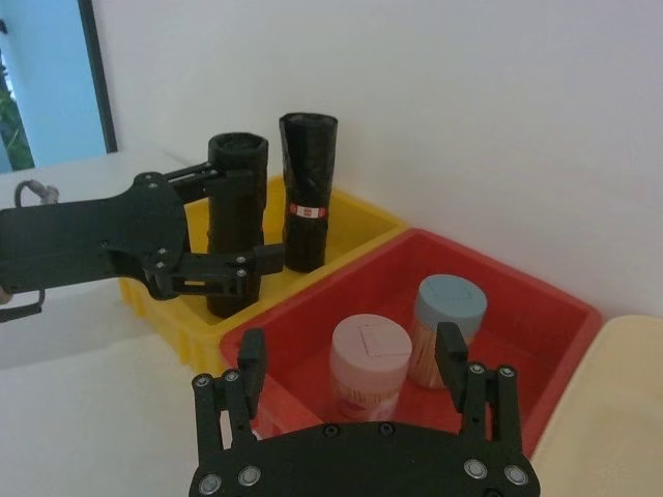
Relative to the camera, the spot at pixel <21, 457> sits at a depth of 26 cm.
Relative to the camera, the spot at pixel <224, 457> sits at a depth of 10 cm.
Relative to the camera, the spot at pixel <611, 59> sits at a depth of 27 cm.
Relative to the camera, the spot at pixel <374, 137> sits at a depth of 41 cm.
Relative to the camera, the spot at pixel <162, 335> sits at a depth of 34 cm.
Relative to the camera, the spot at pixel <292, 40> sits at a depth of 44 cm.
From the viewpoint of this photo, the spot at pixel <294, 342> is 31 cm away.
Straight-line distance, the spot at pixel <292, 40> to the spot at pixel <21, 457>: 43 cm.
